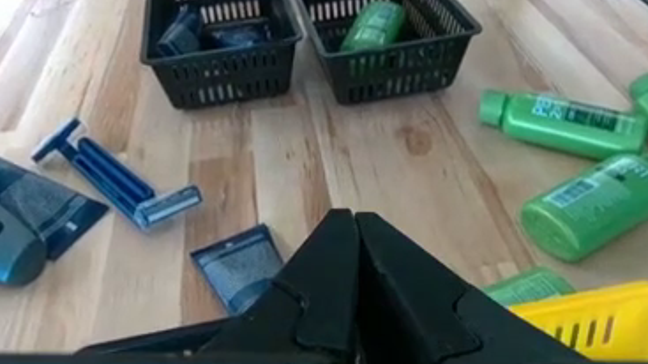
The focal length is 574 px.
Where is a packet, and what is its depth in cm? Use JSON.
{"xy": [235, 265], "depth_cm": 29.4}
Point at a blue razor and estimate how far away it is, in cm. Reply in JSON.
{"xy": [113, 170], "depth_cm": 36.6}
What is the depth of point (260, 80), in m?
0.418
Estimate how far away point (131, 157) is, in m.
0.392
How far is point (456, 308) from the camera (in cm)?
6.9
